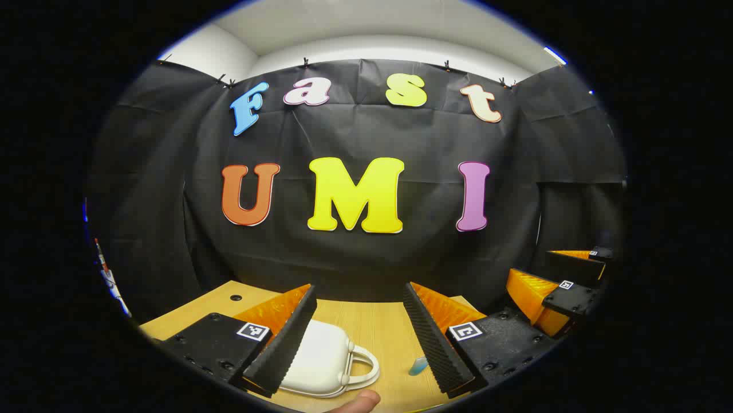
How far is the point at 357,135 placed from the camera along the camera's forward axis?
1.970 ft

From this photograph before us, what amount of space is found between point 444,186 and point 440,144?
0.18m

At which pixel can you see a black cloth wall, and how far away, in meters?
(367,229), 0.596 meters

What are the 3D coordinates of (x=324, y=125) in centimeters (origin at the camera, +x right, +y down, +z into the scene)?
(-15.4, -35.1, 60.5)

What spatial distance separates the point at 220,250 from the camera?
1.990 feet

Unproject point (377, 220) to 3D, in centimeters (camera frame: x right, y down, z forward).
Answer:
(3.8, 4.5, 59.6)

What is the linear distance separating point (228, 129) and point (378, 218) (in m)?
0.85

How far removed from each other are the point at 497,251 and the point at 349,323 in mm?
651

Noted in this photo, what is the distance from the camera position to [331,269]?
615mm

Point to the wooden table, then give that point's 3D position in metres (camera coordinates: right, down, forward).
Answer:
[367,327], at (0.006, 0.444, 0.481)

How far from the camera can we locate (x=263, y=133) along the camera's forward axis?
2.033 feet

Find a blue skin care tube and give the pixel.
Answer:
(418, 365)

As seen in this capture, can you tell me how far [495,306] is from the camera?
601 mm

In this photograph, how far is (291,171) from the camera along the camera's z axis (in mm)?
614

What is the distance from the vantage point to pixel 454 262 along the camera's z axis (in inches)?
24.23

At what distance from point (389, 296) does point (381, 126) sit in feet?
2.39

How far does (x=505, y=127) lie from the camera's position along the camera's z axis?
1.776ft

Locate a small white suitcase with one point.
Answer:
[320, 358]
